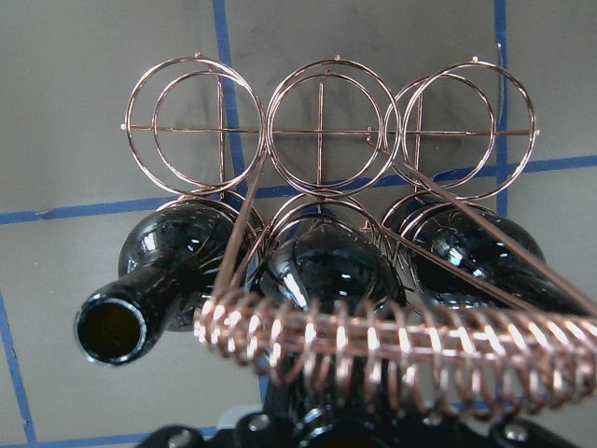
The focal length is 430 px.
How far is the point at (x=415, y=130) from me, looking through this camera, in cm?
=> From where the picture was taken, the point at (x=415, y=130) is about 38.3 centimetres away.
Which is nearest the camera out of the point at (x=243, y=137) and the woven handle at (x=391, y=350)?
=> Depth-wise, of the point at (x=243, y=137) and the woven handle at (x=391, y=350), the nearer is the woven handle at (x=391, y=350).
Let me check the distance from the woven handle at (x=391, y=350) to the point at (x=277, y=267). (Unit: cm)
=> The woven handle at (x=391, y=350) and the point at (x=277, y=267) sit about 12.0 centimetres from each other.
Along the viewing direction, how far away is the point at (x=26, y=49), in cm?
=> From where the picture was taken, the point at (x=26, y=49) is about 36.3 centimetres away.
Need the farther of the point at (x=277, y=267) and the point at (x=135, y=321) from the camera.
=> When the point at (x=277, y=267) and the point at (x=135, y=321) are compared by camera distance, the farther is the point at (x=277, y=267).
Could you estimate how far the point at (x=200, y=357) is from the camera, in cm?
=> Seen from the camera, the point at (x=200, y=357) lies at a depth of 42.5 centimetres.
